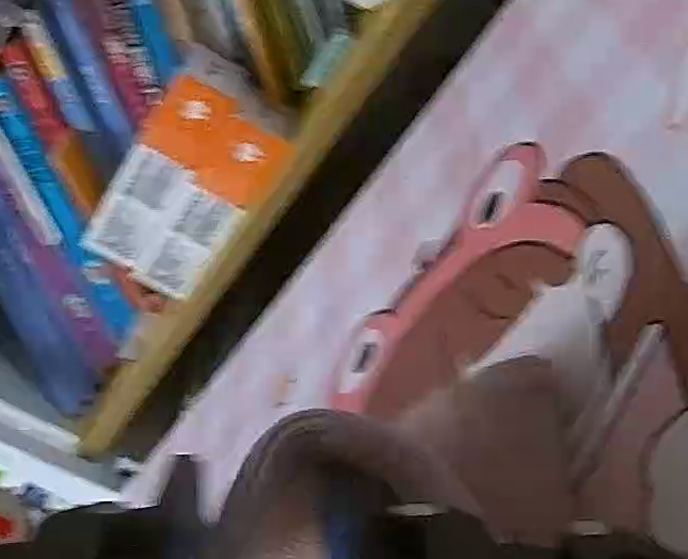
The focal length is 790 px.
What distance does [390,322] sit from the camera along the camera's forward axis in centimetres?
34.0

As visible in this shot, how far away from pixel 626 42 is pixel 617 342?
12.2 centimetres

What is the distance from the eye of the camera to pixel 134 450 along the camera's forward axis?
663mm

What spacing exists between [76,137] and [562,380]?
1.384 feet

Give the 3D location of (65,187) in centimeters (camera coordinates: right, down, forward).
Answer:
(-20.2, -6.8, 55.6)

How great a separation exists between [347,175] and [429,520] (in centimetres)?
43.2

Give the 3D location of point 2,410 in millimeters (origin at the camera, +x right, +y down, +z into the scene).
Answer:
(-290, 113, 632)

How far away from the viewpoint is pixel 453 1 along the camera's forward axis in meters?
0.431

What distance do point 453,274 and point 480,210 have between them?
1.09 inches

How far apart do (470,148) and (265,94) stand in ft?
0.621

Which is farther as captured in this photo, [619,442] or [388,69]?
[388,69]

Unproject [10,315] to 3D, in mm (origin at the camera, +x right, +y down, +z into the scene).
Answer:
(-283, 30, 637)

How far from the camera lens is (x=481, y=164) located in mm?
331

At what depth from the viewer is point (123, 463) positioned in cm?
65.1

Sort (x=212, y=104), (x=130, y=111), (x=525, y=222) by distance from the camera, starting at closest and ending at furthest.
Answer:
(x=525, y=222) < (x=212, y=104) < (x=130, y=111)

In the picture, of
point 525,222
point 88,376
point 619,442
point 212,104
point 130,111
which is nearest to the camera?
point 619,442

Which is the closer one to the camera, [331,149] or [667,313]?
[667,313]

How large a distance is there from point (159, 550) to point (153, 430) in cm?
59.4

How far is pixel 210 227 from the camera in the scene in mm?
507

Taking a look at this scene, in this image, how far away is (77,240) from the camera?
0.582 meters

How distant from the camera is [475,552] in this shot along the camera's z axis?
8.4 centimetres

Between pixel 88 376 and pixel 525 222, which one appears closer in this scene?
pixel 525 222

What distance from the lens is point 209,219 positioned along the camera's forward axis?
0.503 metres
